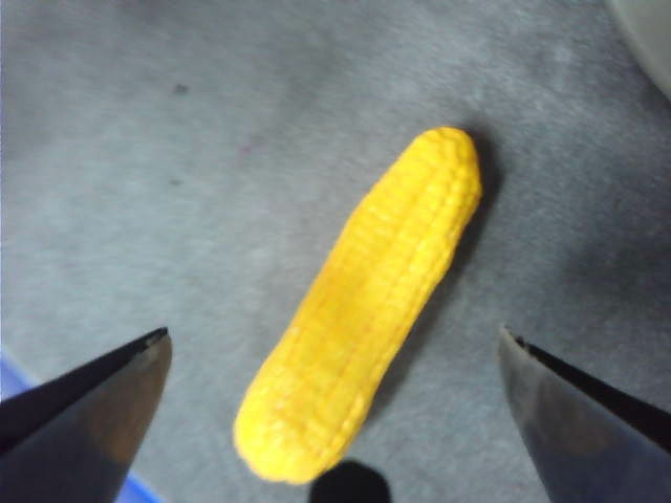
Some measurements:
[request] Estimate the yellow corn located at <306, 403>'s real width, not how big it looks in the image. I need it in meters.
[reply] Looks like 0.037 meters.
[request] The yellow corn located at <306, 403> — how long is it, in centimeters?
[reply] Estimated 13.4 centimeters.
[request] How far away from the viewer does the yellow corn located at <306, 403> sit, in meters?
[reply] The camera is 0.156 meters from the yellow corn located at <306, 403>.
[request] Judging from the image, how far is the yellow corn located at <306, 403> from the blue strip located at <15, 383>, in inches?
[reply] Best guess: 6.4 inches.
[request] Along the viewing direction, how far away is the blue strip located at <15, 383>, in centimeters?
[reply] I'd say 22.8 centimeters.
